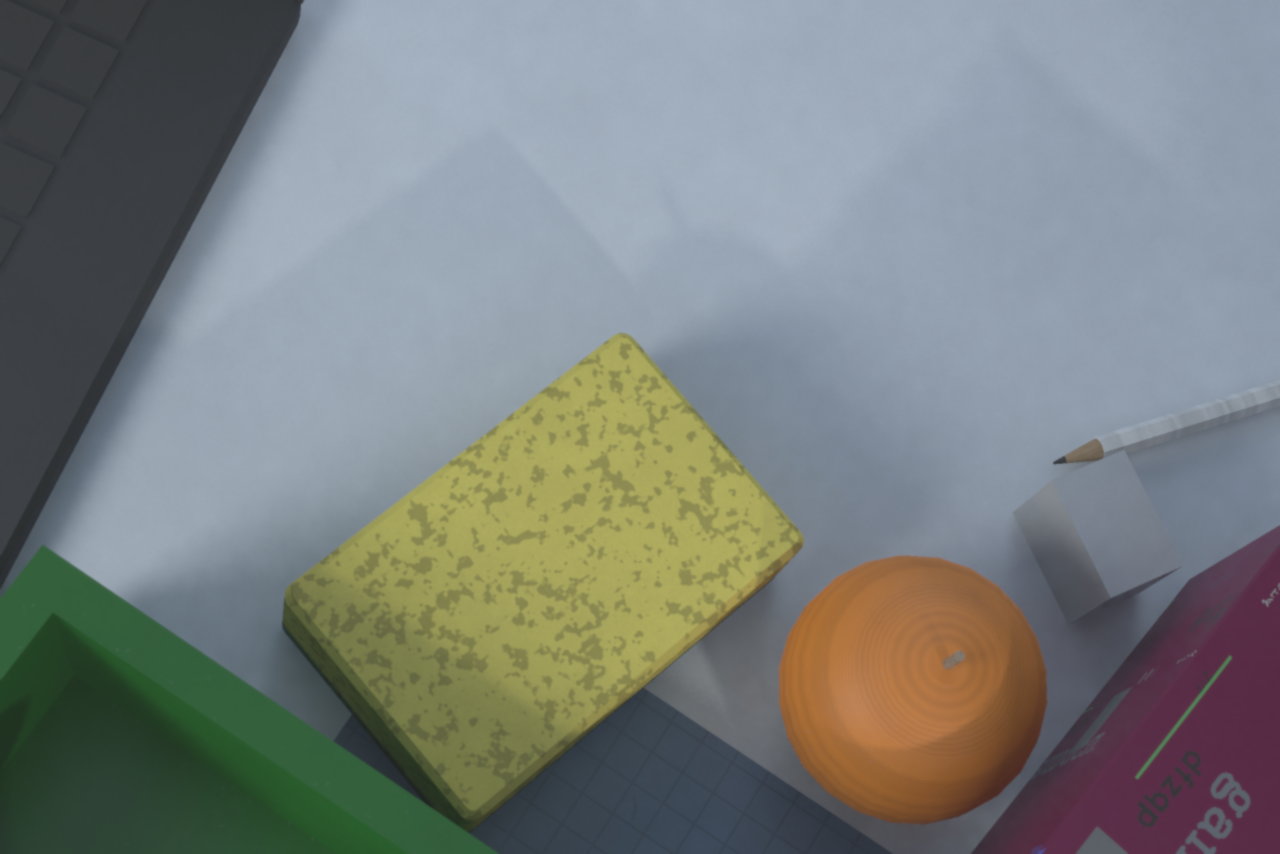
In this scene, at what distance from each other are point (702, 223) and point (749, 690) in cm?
13.4

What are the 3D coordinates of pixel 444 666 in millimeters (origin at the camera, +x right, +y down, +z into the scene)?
(-48, 59, 566)

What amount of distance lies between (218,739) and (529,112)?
0.695ft

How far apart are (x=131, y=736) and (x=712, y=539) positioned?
15.4cm

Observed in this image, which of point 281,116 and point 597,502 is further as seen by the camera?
point 281,116

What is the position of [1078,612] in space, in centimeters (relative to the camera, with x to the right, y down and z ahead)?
(11.9, 5.0, 62.6)

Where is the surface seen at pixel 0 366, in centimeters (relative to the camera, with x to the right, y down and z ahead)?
(-16.5, -1.6, 59.5)

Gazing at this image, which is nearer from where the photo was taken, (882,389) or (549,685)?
(549,685)

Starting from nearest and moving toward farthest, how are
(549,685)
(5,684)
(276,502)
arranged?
1. (5,684)
2. (549,685)
3. (276,502)

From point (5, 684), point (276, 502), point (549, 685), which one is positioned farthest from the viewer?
point (276, 502)

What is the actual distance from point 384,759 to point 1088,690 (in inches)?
7.56

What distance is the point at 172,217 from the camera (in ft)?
2.015

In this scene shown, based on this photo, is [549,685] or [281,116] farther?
[281,116]

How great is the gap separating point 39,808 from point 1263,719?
11.79 inches

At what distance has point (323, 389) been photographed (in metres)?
0.620

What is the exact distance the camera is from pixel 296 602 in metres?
0.565

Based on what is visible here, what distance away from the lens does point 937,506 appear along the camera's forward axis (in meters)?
0.639

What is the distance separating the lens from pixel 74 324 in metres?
0.601

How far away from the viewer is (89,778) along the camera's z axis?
0.576m

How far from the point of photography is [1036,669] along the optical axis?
573mm

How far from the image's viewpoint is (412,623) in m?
0.568

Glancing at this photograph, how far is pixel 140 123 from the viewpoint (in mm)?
621

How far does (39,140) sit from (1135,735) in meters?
0.321
